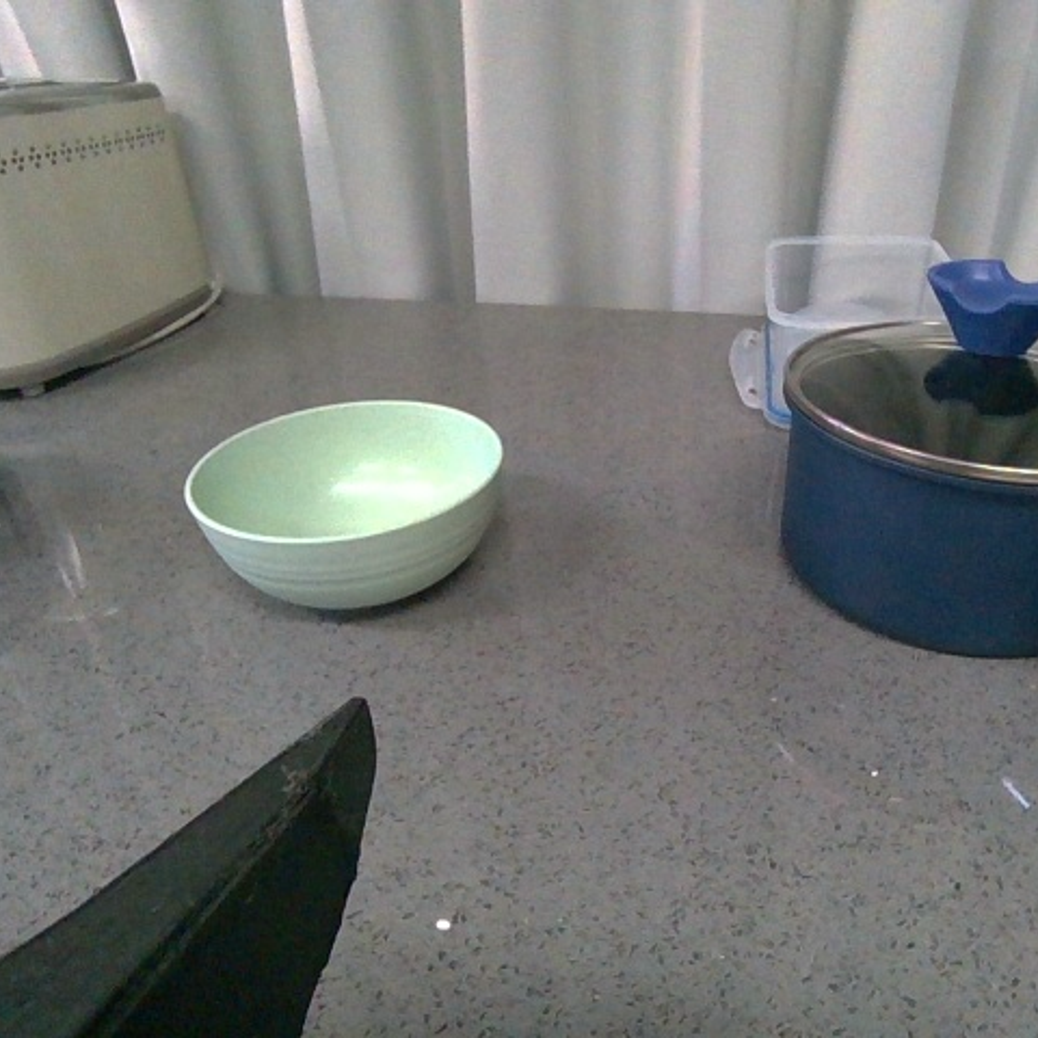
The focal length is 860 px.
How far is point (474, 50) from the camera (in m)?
0.678
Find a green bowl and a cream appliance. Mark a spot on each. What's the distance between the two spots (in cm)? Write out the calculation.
Green bowl: pixel (344, 507), depth ≈ 43.9 cm
Cream appliance: pixel (81, 264), depth ≈ 62.3 cm
Difference in the image plane ≈ 31.5 cm
Depth difference = 62.3 - 43.9 = 18.4 cm
Straight-line distance = √(difference in the image plane² + depth difference²) = √(31.5² + 18.4²) = 36.5 cm
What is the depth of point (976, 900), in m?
0.258
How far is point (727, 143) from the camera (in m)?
0.690
